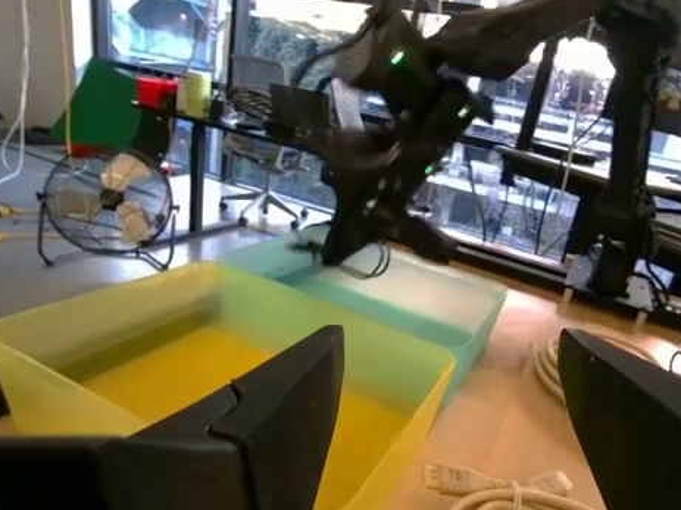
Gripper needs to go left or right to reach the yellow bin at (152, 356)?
Left
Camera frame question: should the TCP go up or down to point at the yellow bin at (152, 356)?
Down
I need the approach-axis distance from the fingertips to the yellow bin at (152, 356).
Roughly 24.9 cm
